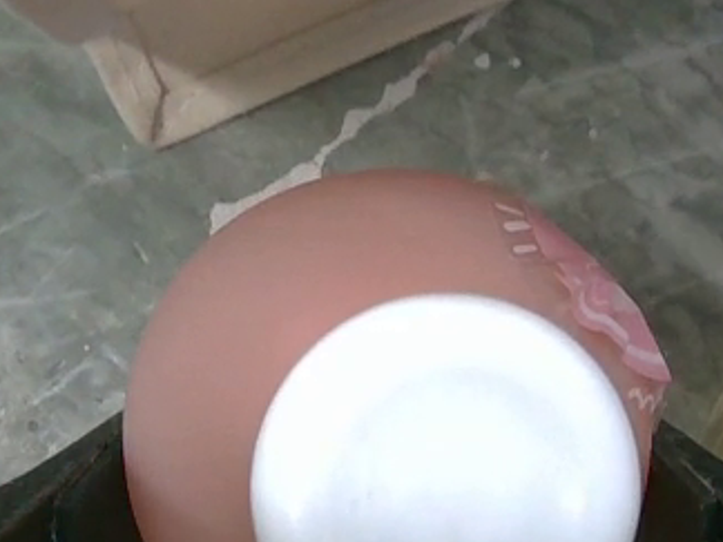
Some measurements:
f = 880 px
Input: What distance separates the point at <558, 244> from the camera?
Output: Looking through the camera, the point at <558, 244> is about 11.7 cm away.
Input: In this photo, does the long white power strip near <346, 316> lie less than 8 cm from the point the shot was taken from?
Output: I can't answer that: there isn't a long white power strip in the photo.
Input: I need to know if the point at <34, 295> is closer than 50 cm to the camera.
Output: Yes
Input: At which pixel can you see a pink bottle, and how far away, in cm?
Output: <215, 380>, 10.9 cm
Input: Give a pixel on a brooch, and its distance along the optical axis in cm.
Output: I don't see a brooch.
